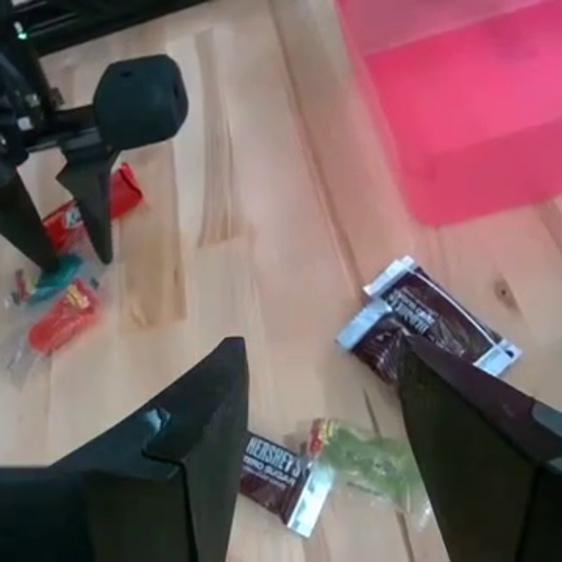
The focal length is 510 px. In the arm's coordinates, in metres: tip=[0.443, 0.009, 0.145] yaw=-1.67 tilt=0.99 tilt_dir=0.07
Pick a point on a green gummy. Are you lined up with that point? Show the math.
Green gummy: pixel (372, 462)
Spot straight below the gripper: (393, 501)
Gap right in the image: about -0.008 m
Gap up in the image: about 0.016 m
Image right, in the arm's axes = (cos(yaw), sin(yaw)) = (cos(-1.67), sin(-1.67)) = (-0.099, -0.995)
Image up, in the arm's axes = (-sin(yaw), cos(yaw)) = (0.995, -0.099)
Move = gap right * image right + gap up * image up = -0.008 * (-0.099, -0.995) + 0.016 * (0.995, -0.099) = (0.017, 0.006) m
New position = tip + move = (0.443, 0.009) + (0.017, 0.006) = (0.460, 0.015) m
Length of the move = sqrt(0.017^2 + 0.006^2) = 0.018 m
Lined up (within 0.02 m)? 0.018 < 0.02, so yes
